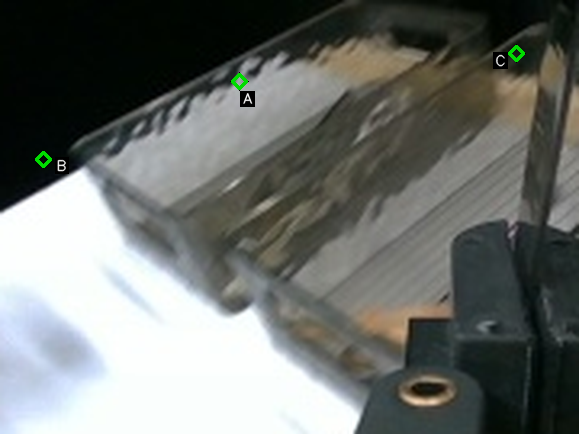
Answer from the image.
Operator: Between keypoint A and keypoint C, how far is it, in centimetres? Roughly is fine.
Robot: 21
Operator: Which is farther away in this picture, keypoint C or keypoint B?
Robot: keypoint B
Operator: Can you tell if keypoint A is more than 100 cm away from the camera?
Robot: Nope.
